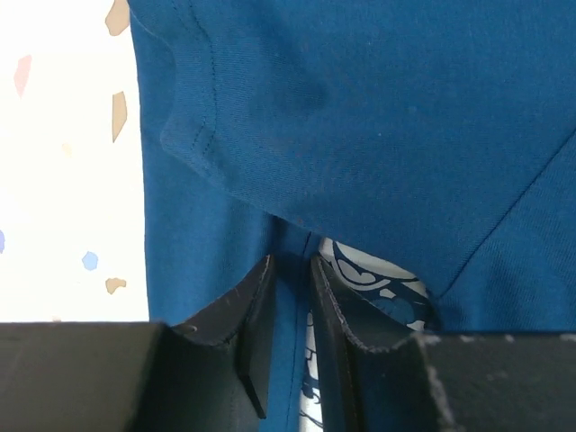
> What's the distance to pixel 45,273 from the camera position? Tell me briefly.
The camera is 22.9 cm from pixel 45,273.
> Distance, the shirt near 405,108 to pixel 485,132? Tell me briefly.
Around 2.7 cm, point to point.
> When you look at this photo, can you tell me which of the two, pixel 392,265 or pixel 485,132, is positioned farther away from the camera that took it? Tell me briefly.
The farther one is pixel 392,265.
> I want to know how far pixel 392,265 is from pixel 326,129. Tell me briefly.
5.9 cm or so.
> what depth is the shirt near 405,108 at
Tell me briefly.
About 12.3 cm from the camera.
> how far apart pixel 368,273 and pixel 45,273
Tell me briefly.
About 21.2 cm apart.
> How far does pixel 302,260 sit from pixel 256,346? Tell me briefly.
~6.3 cm
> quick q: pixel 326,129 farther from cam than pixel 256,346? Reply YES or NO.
YES.
